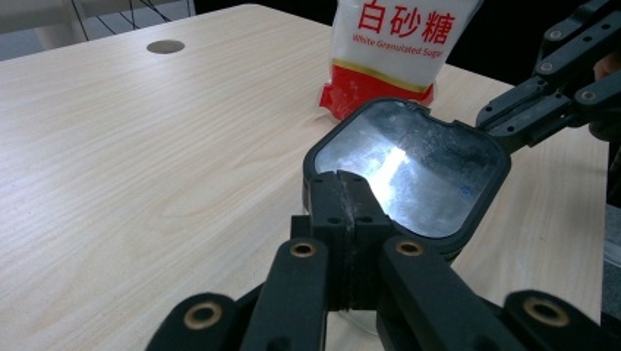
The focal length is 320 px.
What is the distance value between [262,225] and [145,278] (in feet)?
0.254

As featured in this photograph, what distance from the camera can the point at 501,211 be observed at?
0.251 m

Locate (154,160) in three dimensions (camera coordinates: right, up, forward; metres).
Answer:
(-0.129, 0.013, 0.261)

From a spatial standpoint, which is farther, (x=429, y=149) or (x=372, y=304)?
(x=429, y=149)

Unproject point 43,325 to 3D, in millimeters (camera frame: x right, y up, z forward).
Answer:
(-139, -78, 164)

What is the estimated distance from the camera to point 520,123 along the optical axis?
0.556 ft

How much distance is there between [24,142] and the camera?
26.4cm

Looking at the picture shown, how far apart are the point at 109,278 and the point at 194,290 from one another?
0.167ft

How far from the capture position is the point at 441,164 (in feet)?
0.449

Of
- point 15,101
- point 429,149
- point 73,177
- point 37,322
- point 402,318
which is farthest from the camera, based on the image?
point 15,101

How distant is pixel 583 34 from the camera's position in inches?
6.84

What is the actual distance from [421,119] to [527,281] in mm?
139

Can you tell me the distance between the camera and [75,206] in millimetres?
220

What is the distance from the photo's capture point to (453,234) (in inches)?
4.10

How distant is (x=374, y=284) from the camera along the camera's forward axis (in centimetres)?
8.1

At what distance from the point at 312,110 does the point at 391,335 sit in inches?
11.19

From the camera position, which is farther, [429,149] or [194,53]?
[194,53]

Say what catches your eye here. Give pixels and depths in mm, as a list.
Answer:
- lid [418, 170]: 134 mm
- sugar pouch [388, 50]: 251 mm
